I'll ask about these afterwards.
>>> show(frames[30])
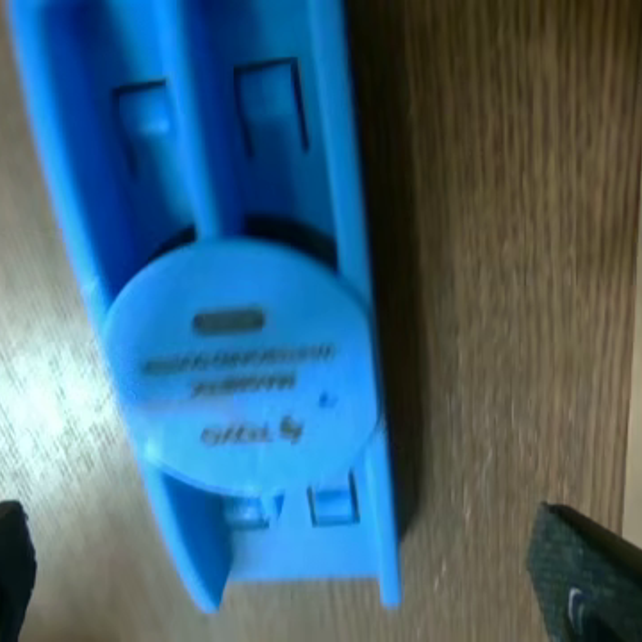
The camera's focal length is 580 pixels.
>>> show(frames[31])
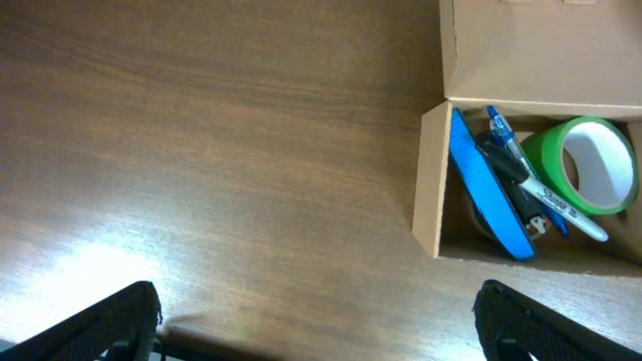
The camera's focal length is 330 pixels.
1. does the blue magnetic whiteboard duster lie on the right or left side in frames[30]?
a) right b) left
b)
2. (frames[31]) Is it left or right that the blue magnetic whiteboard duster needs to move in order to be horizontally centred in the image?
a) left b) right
a)
